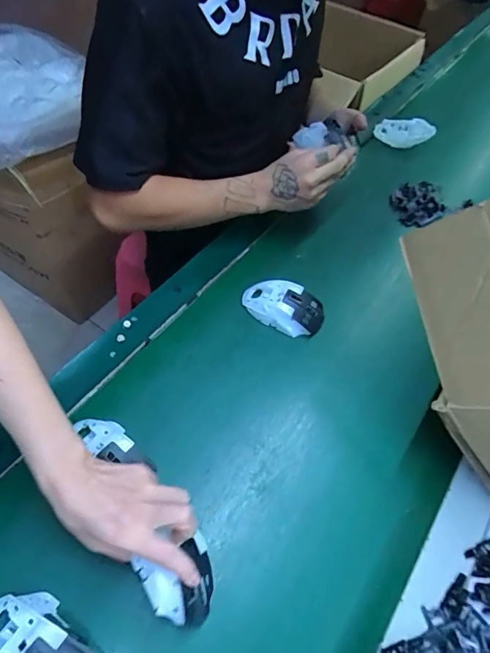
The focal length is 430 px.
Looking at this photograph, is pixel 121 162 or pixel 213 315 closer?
pixel 121 162

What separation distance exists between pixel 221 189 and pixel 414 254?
0.994 ft

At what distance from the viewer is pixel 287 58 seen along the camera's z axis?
578 millimetres

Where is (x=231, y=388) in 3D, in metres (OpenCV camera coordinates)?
(-0.018, 0.081, 0.555)

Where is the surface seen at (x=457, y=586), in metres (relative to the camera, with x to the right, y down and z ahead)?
(0.216, 0.264, 0.432)

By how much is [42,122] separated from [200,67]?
586 millimetres

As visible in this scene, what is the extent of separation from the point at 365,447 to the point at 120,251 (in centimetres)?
69.2

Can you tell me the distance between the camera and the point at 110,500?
37.4 centimetres

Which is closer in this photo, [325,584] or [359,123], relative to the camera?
[325,584]

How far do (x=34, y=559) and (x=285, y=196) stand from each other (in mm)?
540

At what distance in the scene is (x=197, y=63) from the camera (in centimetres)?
52.0

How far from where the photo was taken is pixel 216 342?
0.590m

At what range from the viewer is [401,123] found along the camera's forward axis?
850 mm

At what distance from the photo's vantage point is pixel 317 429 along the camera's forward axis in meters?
0.525

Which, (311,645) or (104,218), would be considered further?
(104,218)

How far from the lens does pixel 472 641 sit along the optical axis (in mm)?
402

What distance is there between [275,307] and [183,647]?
393 millimetres

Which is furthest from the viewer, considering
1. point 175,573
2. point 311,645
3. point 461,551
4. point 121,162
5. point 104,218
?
point 104,218

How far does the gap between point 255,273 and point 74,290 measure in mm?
856

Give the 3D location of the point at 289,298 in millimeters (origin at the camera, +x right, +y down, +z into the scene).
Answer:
(63, -39, 593)

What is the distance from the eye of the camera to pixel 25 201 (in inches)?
41.93

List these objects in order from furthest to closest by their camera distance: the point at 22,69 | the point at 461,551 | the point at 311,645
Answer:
the point at 22,69 → the point at 461,551 → the point at 311,645

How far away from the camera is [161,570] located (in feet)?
1.229
